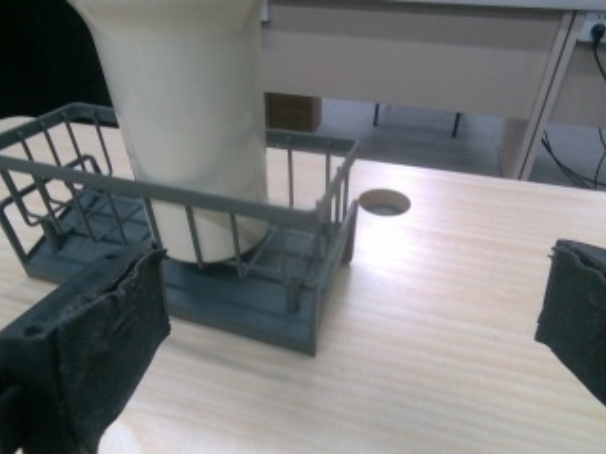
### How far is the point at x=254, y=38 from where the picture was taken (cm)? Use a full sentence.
The point at x=254, y=38 appears at a camera distance of 20.3 centimeters.

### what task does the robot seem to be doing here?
Placing or picking a container at a rack

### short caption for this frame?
Wrist view of a rack on a table

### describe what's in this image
A tall cream container stands in a dark grey wire rack on a light wood-grain tabletop, with two dark gripper fingers at the sides and desks in the background.

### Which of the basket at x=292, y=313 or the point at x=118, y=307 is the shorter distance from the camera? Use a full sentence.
Of the basket at x=292, y=313 and the point at x=118, y=307, the lower depth value goes to the point at x=118, y=307.

